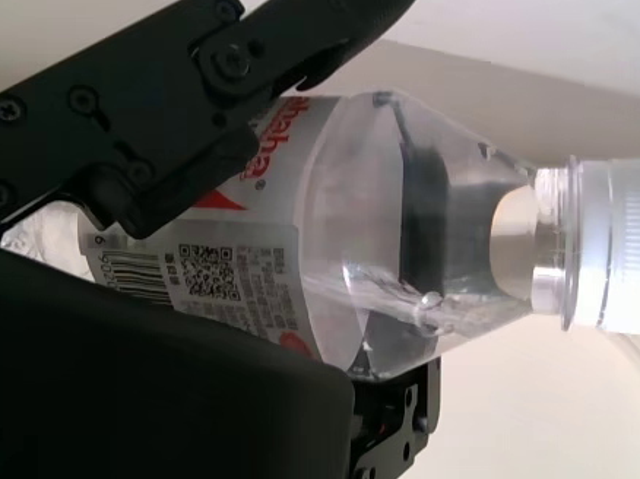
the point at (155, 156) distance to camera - 8.0 cm.
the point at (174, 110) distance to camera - 8.2 cm.
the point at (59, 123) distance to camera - 7.4 cm.
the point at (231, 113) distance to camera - 8.6 cm.
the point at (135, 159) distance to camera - 7.9 cm.
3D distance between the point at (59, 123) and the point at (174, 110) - 1.6 cm.
